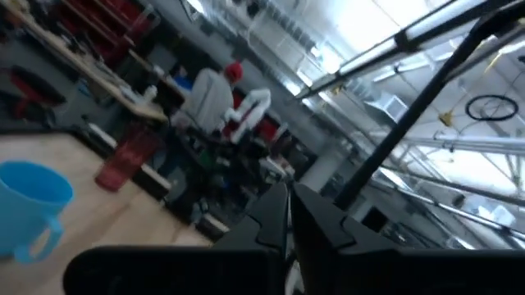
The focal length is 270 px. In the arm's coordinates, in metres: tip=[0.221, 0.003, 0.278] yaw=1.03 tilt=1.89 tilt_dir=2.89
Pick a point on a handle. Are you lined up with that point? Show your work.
Handle: pixel (25, 257)
Where the gripper would land, going straight down: below the picture
Gap right in the picture ≈ -0.171 m
Gap up in the picture ≈ 0.230 m
Picture right, in the arm's axes = (cos(yaw), sin(yaw)) = (cos(1.03), sin(1.03)) = (0.515, 0.857)
Picture up, in the arm's axes = (-sin(yaw), cos(yaw)) = (-0.857, 0.515)
Move = gap right × picture right + gap up × picture up = -0.171 × (0.515, 0.857) + 0.230 × (-0.857, 0.515) = (-0.285, -0.028) m
Target = tip + move = (0.221, 0.003) + (-0.285, -0.028) = (-0.064, -0.025) m
Length of the move = √((-0.285)² + (-0.028)²) = 0.286 m
Lined up (within 0.02 m)? 0.286 ≥ 0.02, so no
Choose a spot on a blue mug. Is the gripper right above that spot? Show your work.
Blue mug: pixel (35, 188)
Where the gripper would land, going straight down: below the picture
Gap right in the picture ≈ -0.232 m
Gap up in the picture ≈ 0.247 m
Picture right, in the arm's axes = (cos(yaw), sin(yaw)) = (cos(1.03), sin(1.03)) = (0.515, 0.857)
Picture up, in the arm's axes = (-sin(yaw), cos(yaw)) = (-0.857, 0.515)
Move = gap right × picture right + gap up × picture up = -0.232 × (0.515, 0.857) + 0.247 × (-0.857, 0.515) = (-0.331, -0.072) m
Target = tip + move = (0.221, 0.003) + (-0.331, -0.072) = (-0.110, -0.069) m
Length of the move = √((-0.331)² + (-0.072)²) = 0.339 m
Lined up (within 0.02 m)? 0.339 ≥ 0.02, so no
